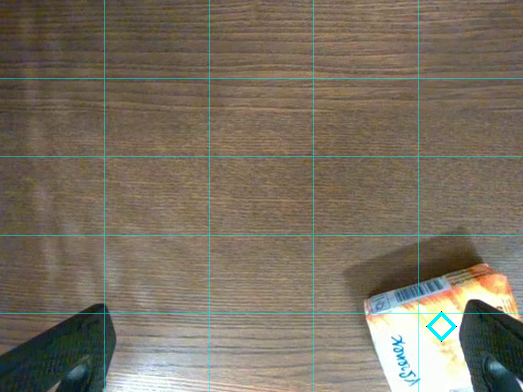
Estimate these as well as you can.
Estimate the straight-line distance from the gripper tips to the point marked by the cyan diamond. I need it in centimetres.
12.6 centimetres
